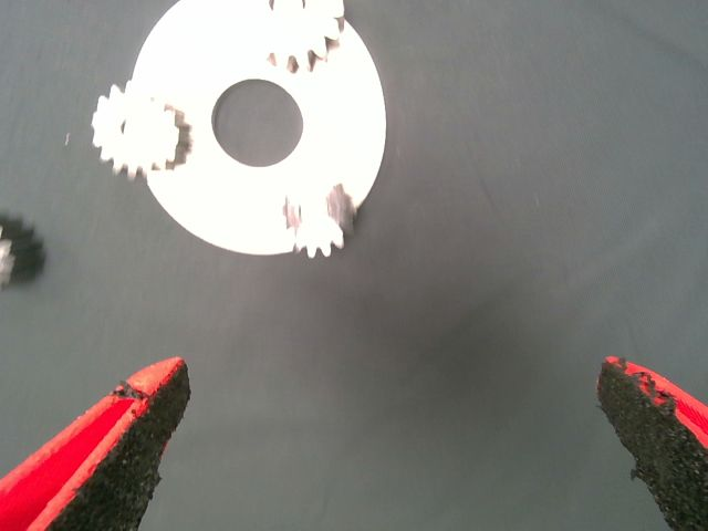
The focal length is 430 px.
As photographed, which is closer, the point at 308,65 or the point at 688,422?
the point at 688,422

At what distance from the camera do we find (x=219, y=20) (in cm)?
21.1

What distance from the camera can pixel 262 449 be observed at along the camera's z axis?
10.75 inches

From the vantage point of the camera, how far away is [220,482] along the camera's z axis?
10.90 inches

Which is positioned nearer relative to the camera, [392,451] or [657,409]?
[657,409]

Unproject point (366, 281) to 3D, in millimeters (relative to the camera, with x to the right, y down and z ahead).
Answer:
(4, 13, 252)

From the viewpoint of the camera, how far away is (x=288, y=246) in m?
0.240

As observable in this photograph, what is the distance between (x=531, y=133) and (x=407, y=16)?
92mm

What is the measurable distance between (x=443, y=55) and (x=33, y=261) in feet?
0.851

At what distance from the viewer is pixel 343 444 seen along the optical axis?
0.273 meters

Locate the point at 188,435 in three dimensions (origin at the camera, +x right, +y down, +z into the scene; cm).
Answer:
(-11.0, 11.2, 27.0)

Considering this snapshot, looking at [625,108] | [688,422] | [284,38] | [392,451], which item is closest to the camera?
[688,422]

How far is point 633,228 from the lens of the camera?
247 millimetres

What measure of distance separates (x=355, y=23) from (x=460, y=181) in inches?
3.97

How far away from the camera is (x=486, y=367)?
0.265 m

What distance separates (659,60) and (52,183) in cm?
34.0

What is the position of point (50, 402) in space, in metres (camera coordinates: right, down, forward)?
(-0.194, 0.089, 0.263)

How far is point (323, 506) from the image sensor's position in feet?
0.923

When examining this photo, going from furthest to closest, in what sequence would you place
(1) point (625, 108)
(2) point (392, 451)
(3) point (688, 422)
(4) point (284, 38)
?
1. (2) point (392, 451)
2. (1) point (625, 108)
3. (4) point (284, 38)
4. (3) point (688, 422)

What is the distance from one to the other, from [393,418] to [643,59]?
0.827 feet

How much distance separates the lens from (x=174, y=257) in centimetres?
24.5

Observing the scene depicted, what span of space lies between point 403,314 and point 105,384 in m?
0.190

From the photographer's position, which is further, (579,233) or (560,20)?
(579,233)
